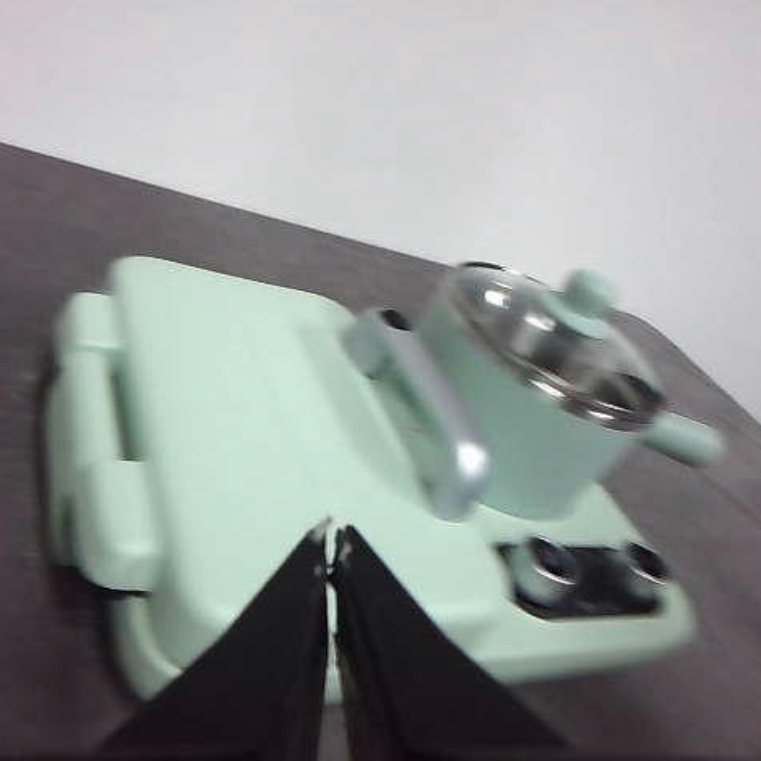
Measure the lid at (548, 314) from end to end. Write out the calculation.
Actual size ~ 14.7 cm
Opposite edges: (488, 263), (658, 408)
Size in the image = sqrt((658 - 488)**2 + (408 - 263)**2) = 223 px
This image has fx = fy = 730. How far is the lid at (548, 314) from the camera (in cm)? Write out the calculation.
Depth = focal length * actual size / size in the image = 730 * 14.7 / 223 = 48.1 cm
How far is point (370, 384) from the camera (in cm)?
42.0
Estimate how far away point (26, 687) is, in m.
0.294
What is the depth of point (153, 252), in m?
0.617
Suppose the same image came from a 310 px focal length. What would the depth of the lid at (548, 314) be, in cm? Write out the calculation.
Depth = focal length * actual size / size in the image = 310 * 14.7 / 223 = 20.4 cm
